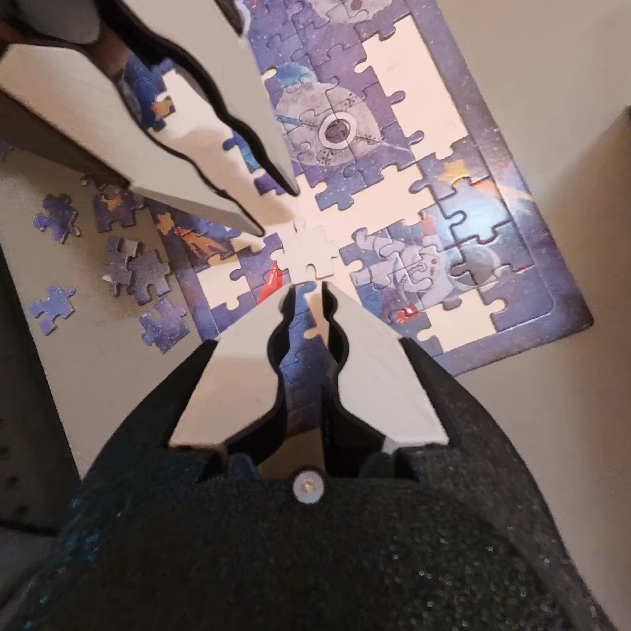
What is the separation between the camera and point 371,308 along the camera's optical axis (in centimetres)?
16.6

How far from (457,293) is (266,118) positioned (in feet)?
0.437

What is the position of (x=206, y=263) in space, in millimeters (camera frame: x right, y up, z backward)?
(-74, 35, -183)

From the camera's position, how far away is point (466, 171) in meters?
0.156

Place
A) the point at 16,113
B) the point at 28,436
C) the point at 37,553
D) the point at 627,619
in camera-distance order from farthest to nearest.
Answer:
the point at 28,436 → the point at 37,553 → the point at 627,619 → the point at 16,113

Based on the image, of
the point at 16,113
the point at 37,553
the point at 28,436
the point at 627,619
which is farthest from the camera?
the point at 28,436

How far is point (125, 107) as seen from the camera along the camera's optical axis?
0.095 meters

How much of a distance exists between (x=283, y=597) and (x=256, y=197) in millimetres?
183

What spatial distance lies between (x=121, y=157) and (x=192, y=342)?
0.115 m

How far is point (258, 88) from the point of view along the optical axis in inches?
4.39

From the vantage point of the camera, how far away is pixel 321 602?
39 mm

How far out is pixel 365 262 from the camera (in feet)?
0.545

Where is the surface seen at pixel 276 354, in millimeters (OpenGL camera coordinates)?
(-14, -15, -101)

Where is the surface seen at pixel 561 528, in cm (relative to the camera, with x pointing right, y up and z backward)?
(13.5, -11.6, -15.1)

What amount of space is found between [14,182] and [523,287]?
1.187ft

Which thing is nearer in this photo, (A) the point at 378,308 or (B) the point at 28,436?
(A) the point at 378,308

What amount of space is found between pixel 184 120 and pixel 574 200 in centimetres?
24.2

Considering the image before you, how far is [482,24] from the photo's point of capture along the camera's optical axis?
15.3 cm

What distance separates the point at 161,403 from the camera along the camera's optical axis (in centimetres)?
7.2

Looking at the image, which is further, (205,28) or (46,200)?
(46,200)

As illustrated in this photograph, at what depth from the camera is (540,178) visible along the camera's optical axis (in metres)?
0.150

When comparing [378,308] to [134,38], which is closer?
[134,38]

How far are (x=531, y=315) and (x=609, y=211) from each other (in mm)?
66
